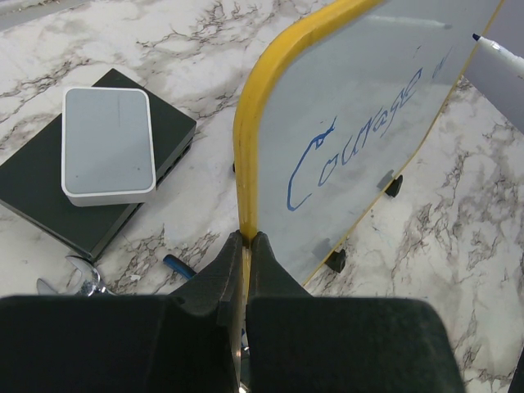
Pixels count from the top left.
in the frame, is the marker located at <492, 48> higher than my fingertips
Yes.
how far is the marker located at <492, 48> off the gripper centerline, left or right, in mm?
170 millimetres right.
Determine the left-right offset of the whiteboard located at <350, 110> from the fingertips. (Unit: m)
0.046 metres right.
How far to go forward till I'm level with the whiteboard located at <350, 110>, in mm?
Approximately 46 millimetres.
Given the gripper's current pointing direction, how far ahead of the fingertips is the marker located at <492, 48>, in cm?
Approximately 14.8 centimetres.
